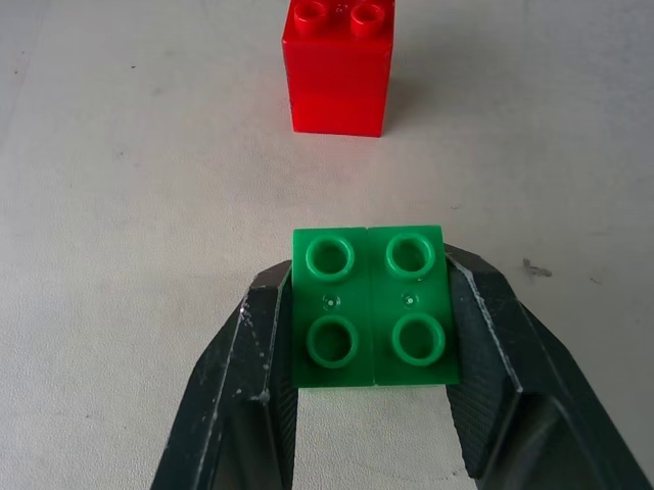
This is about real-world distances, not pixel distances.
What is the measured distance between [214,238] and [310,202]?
0.036 meters

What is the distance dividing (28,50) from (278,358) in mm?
197

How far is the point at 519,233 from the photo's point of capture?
0.136m

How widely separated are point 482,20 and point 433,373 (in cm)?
16.1

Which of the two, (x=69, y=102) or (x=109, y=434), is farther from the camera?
(x=69, y=102)

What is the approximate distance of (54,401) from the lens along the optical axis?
0.125 meters

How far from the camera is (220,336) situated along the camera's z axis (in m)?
0.070

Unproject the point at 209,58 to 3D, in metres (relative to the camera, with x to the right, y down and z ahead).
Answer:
(-0.050, -0.080, 0.170)

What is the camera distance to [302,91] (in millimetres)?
140

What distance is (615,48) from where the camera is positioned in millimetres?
166

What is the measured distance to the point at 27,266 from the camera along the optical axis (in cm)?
14.0

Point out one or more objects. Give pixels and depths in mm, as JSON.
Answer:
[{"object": "green cube", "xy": [376, 305], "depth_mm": 83}]

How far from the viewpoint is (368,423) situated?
4.58 inches

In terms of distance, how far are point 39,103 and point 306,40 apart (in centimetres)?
12.3

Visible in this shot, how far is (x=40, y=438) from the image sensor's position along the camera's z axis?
121mm

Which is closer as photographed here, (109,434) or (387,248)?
(387,248)

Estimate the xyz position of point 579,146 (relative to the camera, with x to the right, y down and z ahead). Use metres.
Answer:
(0.094, -0.037, 0.149)

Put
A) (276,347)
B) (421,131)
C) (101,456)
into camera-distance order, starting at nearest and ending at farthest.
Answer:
1. (276,347)
2. (101,456)
3. (421,131)
